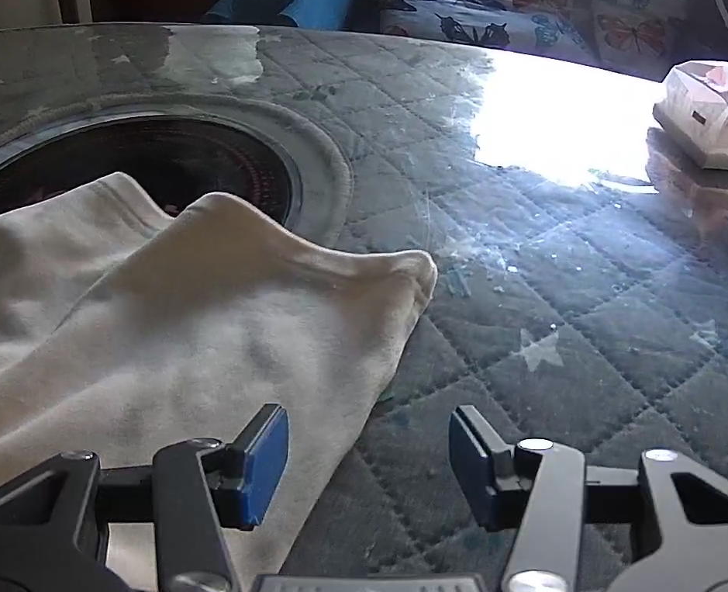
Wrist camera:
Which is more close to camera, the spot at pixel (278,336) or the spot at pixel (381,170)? The spot at pixel (278,336)
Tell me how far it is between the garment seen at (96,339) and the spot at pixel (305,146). 0.189 m
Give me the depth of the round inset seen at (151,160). 0.339 m
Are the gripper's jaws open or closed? Open
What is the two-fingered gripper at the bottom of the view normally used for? Grasping and holding objects
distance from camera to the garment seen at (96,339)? 0.214 m
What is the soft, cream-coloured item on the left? A piece of fabric, possibly a garment
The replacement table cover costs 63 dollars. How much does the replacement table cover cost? The replacement table cover costs 63 dollars.
